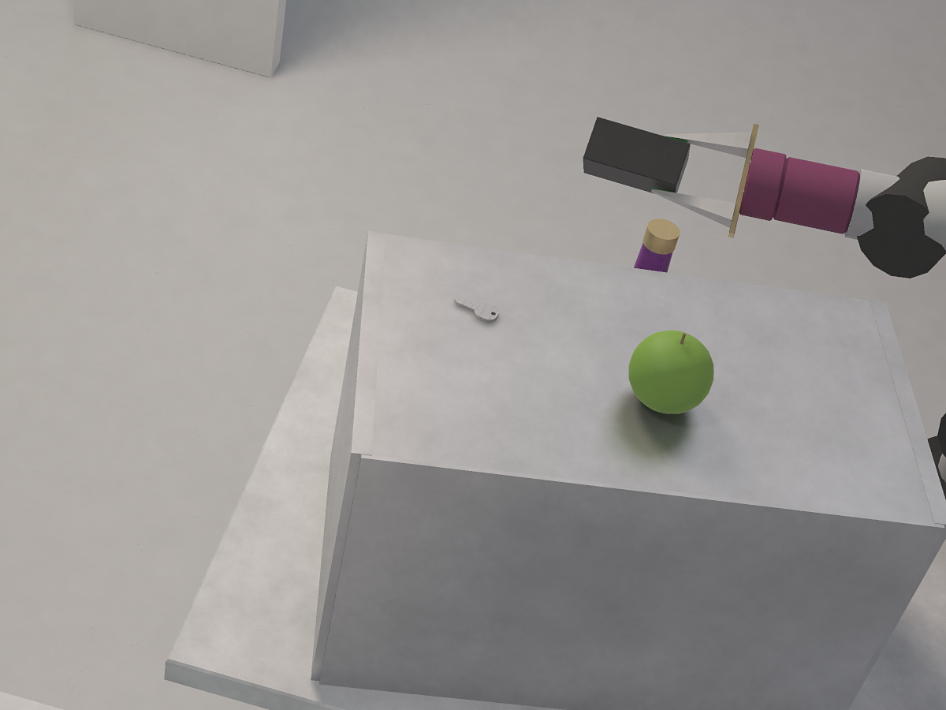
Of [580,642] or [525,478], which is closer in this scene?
[525,478]

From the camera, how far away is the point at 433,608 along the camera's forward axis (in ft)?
4.235

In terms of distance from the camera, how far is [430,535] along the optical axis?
123.0 centimetres

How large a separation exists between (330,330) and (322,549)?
306mm

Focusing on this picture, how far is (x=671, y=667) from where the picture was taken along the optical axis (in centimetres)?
134.4

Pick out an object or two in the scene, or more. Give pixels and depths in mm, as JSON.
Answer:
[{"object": "key", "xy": [480, 310], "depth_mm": 1315}]

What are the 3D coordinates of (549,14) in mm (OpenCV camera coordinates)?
(190, -841, 3912)

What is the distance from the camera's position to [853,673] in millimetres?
1351

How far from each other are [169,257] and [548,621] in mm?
1845

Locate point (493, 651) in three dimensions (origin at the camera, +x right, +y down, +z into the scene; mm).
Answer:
(17, 249, 1329)

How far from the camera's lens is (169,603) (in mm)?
2398

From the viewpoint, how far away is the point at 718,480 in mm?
1221

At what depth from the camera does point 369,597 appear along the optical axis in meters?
1.281

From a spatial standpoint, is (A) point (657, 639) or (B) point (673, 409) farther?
(A) point (657, 639)

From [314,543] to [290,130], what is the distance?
2007 millimetres

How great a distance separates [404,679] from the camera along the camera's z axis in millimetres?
1355

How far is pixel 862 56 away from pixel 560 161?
104.7 cm

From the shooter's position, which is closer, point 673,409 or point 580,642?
point 673,409
